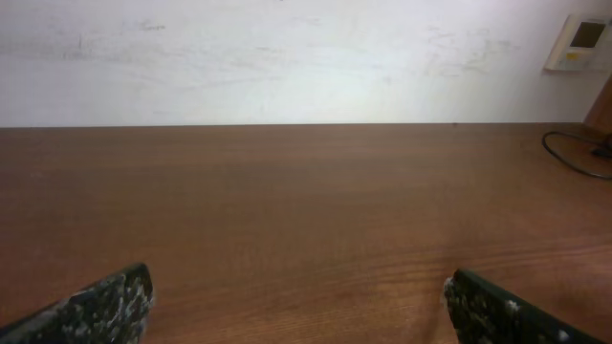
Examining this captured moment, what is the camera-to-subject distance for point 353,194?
0.447m

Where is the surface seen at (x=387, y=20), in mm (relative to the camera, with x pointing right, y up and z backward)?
(155, 292, -592)

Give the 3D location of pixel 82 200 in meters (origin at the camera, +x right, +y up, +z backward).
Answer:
(-0.273, -0.033, -0.375)

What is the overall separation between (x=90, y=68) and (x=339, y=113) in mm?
459

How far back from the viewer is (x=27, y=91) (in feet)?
1.639

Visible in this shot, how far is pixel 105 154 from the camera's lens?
47.2 cm

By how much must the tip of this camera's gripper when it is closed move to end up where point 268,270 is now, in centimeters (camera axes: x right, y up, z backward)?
(-3.8, -6.5, -21.7)

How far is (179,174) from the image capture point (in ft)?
1.463

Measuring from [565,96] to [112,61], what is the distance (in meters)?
1.054

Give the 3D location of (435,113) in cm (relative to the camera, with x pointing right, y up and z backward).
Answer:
(30.5, 14.1, -73.4)

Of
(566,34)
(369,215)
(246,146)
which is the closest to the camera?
(369,215)

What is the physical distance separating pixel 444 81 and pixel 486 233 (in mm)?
417

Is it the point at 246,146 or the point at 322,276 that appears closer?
the point at 322,276

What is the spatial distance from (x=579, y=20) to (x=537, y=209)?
0.535 m

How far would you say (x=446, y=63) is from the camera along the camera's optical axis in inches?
26.46

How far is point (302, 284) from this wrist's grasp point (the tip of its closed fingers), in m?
0.221

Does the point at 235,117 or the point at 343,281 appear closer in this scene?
the point at 343,281

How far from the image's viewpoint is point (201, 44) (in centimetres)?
53.1

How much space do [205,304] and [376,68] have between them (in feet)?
1.784

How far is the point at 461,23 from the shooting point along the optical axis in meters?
0.633

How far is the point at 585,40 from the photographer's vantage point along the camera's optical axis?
72.6cm

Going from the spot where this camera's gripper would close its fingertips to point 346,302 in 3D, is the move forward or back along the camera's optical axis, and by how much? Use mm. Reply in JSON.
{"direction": "forward", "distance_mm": 194}

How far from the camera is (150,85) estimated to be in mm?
544

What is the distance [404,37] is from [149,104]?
0.505 meters

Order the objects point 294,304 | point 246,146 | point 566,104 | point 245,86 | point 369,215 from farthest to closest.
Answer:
1. point 566,104
2. point 245,86
3. point 246,146
4. point 369,215
5. point 294,304

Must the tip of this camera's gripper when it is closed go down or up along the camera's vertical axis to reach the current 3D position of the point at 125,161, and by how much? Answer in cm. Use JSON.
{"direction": "up", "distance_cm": 5.1}
